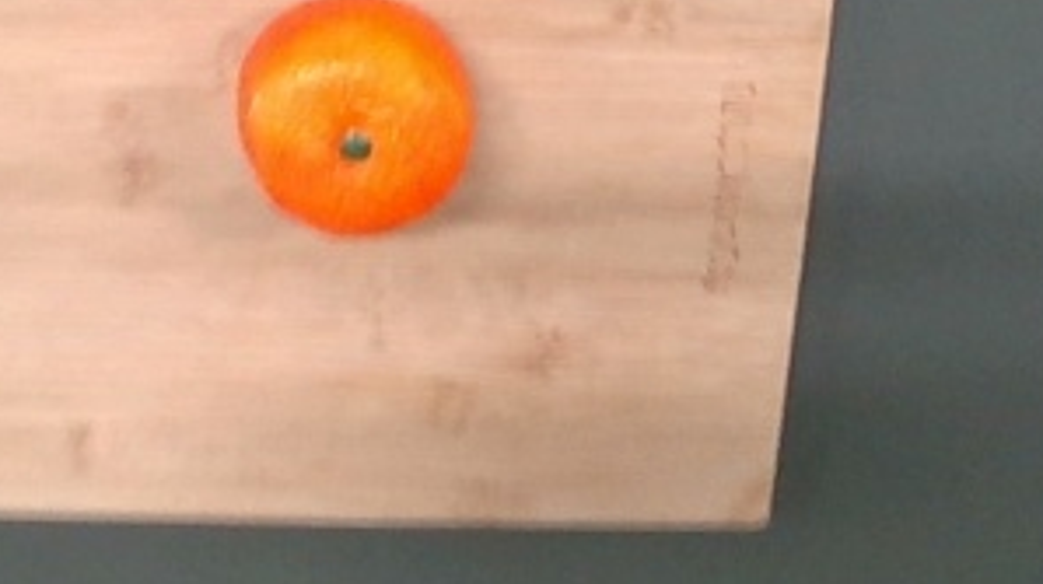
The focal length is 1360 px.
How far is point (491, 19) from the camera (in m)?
0.411
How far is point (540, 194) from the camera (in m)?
0.428
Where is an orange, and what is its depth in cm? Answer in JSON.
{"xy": [358, 113], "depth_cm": 36.4}
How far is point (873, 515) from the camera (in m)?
0.477
